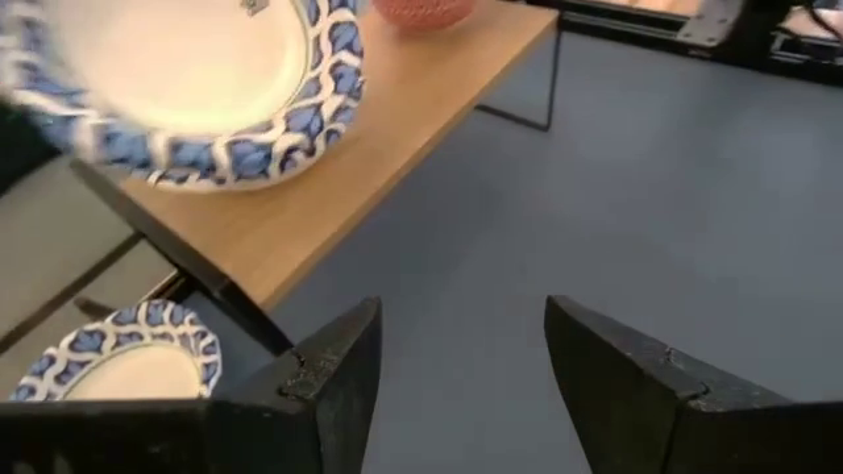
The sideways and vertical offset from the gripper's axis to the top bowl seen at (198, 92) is 0.155 meters to the left and 0.052 meters up.
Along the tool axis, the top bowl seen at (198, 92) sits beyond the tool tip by 0.187 meters.
